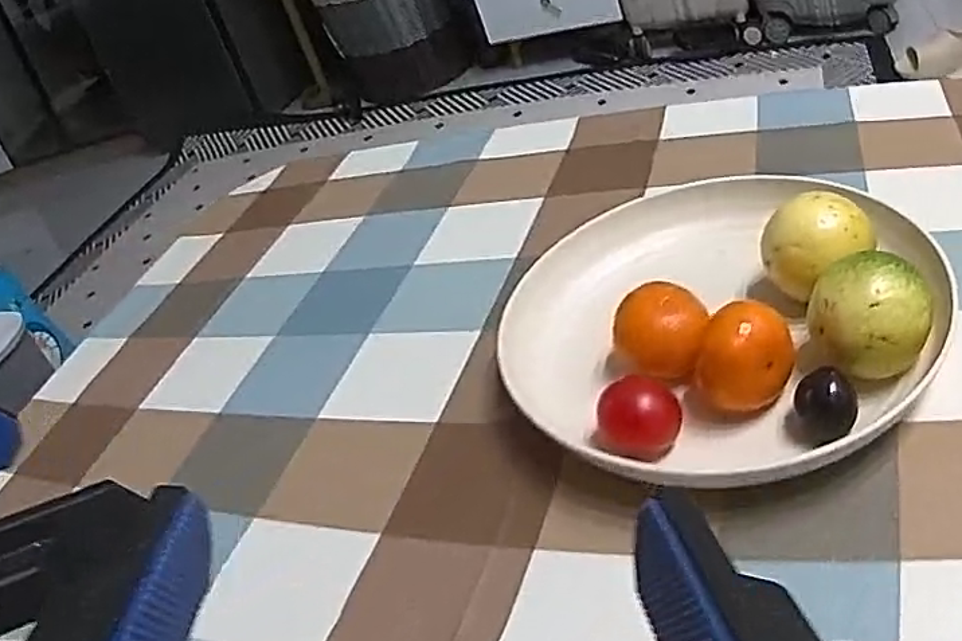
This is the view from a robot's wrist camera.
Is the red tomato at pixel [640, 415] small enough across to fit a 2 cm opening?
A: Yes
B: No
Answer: B
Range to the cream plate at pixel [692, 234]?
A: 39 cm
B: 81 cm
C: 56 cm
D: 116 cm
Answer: A
